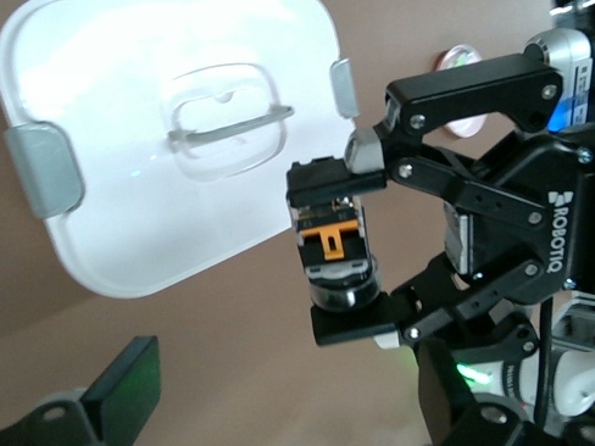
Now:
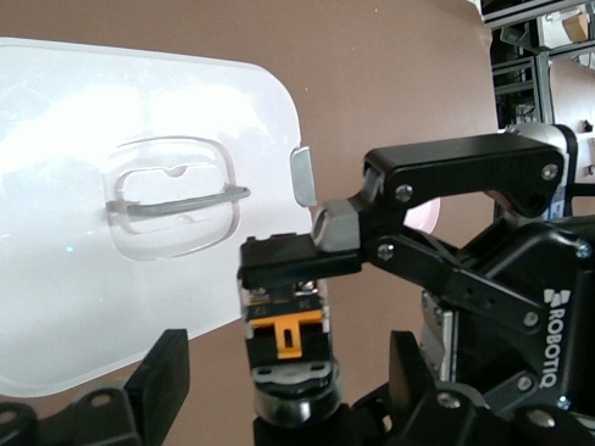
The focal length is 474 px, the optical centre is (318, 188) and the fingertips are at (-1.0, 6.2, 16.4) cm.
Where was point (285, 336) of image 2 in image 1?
[329, 242]
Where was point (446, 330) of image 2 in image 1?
[463, 230]
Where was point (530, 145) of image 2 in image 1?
[533, 68]
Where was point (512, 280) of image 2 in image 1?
[519, 186]
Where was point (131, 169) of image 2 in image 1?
[185, 100]
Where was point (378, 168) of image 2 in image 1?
[396, 100]
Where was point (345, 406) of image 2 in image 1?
[384, 293]
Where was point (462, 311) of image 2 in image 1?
[475, 214]
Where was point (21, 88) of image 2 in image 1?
[81, 36]
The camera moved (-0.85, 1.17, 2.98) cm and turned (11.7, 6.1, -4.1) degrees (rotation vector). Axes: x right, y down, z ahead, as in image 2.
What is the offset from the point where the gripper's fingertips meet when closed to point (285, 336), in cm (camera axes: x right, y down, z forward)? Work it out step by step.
In image 1: (329, 242)
Lens distortion: small
Without the rotation = (329, 242) rotated by (-11.7, -6.1, 4.1) degrees = (270, 343)
Disparity in x = 270 - 285 = -15 px
Pixels from centre = 270 - 318 = -48 px
Depth = (focal length · move right - pixels from centre · move ahead) / disparity = (474 · (-0.85) - (-48) · 2.98) / (-15) = (-402.9 - (-143.04)) / (-15) = -259.86 / (-15) = 17.3 cm
Right of the camera = (x - centre x) · depth / focal length = (285 - 318) · 17.3 / 474 = -1.2 cm
Down from the camera = (y - centre y) · depth / focal length = (336 - 188) · 17.3 / 474 = 5.4 cm
From the fingertips = (right, down, depth) - fingertips = (-1.2, 5.4, 17.3) - (-1.0, 6.2, 16.4) = (-0.2, -0.8, 0.9) cm
Would the fingertips close on that exact spot? maybe
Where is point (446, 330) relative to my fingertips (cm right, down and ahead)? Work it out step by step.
In image 1: (463, 230)
Lens distortion: small
Without the rotation = (463, 230) rotated by (-11.7, -6.1, 4.1) degrees = (407, 337)
Disparity in x = 407 - 446 = -39 px
Pixels from centre = 407 - 318 = 89 px
Depth = (focal length · move right - pixels from centre · move ahead) / disparity = (474 · (-0.85) - 89 · 2.98) / (-39) = (-402.9 - 265.22) / (-39) = -668.12 / (-39) = 17.1 cm
Right of the camera = (x - centre x) · depth / focal length = (446 - 318) · 17.1 / 474 = 4.6 cm
Down from the camera = (y - centre y) · depth / focal length = (330 - 188) · 17.1 / 474 = 5.1 cm
From the fingertips = (right, down, depth) - fingertips = (4.6, 5.1, 17.1) - (-1.0, 6.2, 16.4) = (5.6, -1.1, 0.7) cm
Would the fingertips close on that exact spot? no
